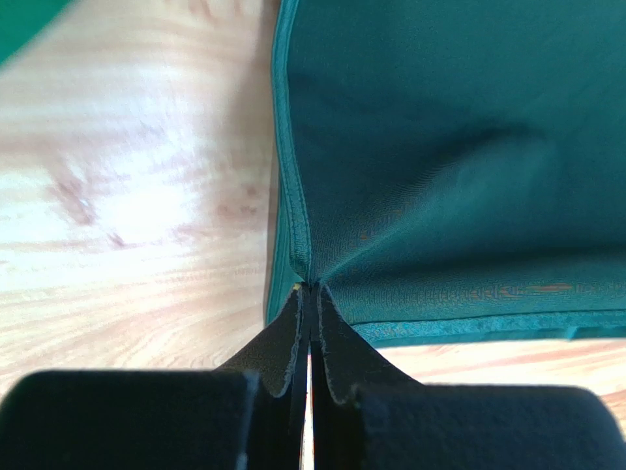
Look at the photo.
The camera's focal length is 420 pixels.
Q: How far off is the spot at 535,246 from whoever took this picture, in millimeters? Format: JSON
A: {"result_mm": 276}
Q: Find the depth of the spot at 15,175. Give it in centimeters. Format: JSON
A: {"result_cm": 20.9}
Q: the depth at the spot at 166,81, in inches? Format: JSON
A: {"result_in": 8.2}
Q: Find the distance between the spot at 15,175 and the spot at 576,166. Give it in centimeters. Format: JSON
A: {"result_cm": 32.1}
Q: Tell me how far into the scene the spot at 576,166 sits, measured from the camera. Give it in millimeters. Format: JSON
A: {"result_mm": 267}
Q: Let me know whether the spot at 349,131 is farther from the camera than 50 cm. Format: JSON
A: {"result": false}
